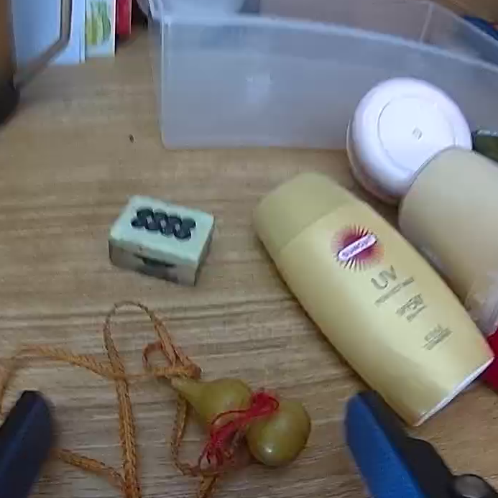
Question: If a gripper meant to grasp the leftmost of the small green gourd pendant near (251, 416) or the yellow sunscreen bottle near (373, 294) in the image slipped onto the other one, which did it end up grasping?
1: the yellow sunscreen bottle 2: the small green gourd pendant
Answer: 1: the yellow sunscreen bottle

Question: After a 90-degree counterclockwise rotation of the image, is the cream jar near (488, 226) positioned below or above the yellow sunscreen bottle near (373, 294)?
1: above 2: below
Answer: 1: above

